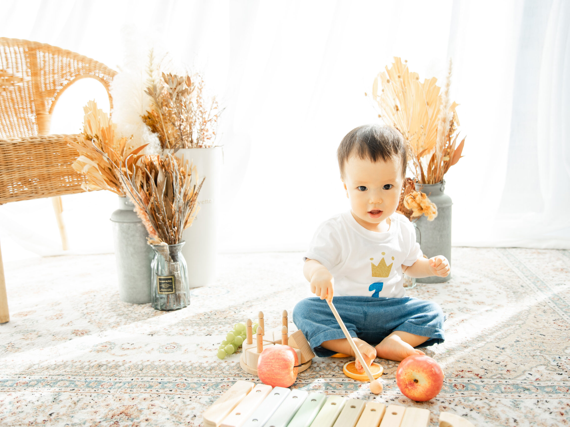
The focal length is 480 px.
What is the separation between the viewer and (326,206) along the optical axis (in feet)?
8.38

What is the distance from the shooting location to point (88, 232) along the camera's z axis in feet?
8.55

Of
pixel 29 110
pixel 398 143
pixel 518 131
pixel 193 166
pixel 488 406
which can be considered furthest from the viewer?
pixel 518 131

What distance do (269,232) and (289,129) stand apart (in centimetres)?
55

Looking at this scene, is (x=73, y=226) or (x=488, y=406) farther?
(x=73, y=226)

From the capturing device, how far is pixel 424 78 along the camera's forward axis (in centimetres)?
174

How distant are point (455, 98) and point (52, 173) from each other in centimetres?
185

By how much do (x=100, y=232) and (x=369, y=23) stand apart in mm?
1764

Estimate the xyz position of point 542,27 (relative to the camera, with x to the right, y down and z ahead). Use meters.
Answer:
(1.24, -0.89, 2.34)

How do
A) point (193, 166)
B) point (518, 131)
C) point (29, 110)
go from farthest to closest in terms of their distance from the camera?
1. point (518, 131)
2. point (29, 110)
3. point (193, 166)

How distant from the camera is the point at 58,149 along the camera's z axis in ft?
5.43

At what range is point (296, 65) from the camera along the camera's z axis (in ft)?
7.95

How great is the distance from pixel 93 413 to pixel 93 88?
1971mm

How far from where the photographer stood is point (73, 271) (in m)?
2.11

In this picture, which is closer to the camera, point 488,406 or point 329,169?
point 488,406

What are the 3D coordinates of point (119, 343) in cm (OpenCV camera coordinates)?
(-48, 37, 139)

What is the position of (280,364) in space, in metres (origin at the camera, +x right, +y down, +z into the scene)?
(-0.01, 0.34, 1.08)

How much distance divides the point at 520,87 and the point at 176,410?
2222mm

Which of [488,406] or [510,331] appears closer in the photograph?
[488,406]

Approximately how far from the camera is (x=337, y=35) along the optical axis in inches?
92.9

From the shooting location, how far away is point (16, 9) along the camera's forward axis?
2.49 m

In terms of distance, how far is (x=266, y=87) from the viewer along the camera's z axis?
2.42 metres

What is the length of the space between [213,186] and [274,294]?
462mm
